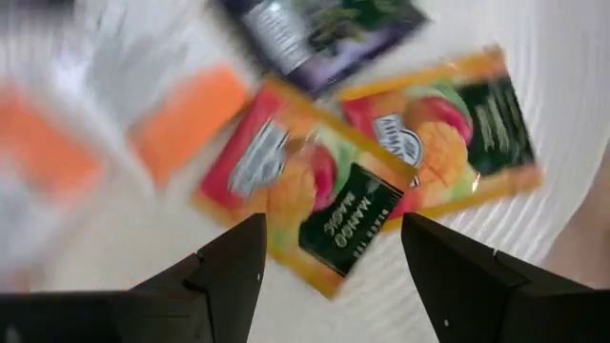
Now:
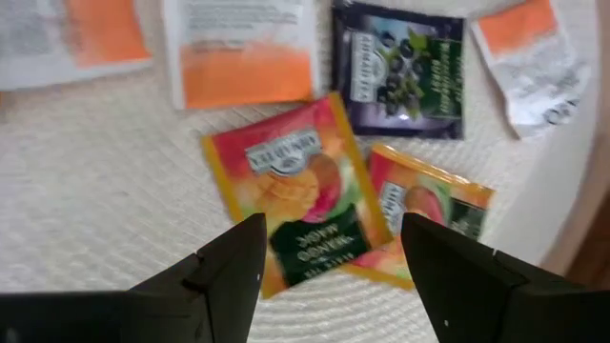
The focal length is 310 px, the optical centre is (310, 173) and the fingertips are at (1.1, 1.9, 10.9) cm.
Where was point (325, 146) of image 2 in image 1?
[291, 129]
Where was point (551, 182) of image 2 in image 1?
out of view
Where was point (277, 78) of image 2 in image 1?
[211, 104]
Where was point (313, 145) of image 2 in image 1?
[279, 136]
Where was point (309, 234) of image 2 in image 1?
[332, 217]
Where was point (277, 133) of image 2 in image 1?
[244, 147]
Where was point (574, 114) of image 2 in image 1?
out of view
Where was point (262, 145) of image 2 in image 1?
[238, 167]
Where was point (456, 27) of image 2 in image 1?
out of view
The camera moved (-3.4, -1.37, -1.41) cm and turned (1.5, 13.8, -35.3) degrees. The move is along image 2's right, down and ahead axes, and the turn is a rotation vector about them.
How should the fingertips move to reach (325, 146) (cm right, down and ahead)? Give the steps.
In image 1: (291, 129)
Lens distortion: small
Corrected for the turn = (291, 129) rotated by (-1.5, -13.8, 35.3) degrees = (247, 110)
Parallax in x = 247 − 325 = -78 px
Pixels from centre = 247 − 310 = -63 px
Depth = (focal length × move right − pixels from centre × move ahead) ÷ parallax = (310 × (-3.4) − (-63) × (-1.41)) ÷ (-78) = (-1054 − 88.83) ÷ (-78) = -1142.83 ÷ (-78) = 14.7 cm
Right of the camera = (x − centre x) × depth ÷ focal length = (325 − 310) × 14.7 ÷ 310 = 0.7 cm
Down from the camera = (y − centre y) × depth ÷ focal length = (146 − 173) × 14.7 ÷ 310 = -1.3 cm
Offset = (right, down, depth) − fingertips = (0.7, -1.3, 14.7) − (1.1, 1.9, 10.9) = (-0.4, -3.2, 3.8) cm
If I closed now, would that point be between the fingertips? no
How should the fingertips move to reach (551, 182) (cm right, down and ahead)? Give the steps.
In image 1: out of view, so can't triangulate
Depth by eye ≈ 19.4 cm
Right of the camera ≈ 15.3 cm
Down from the camera ≈ 0.6 cm
Offset = (right, down, depth) − fingertips = (15.3, 0.6, 19.4) − (1.1, 1.9, 10.9) = (14.2, -1.3, 8.5) cm
If I closed now, would that point be between the fingertips? no
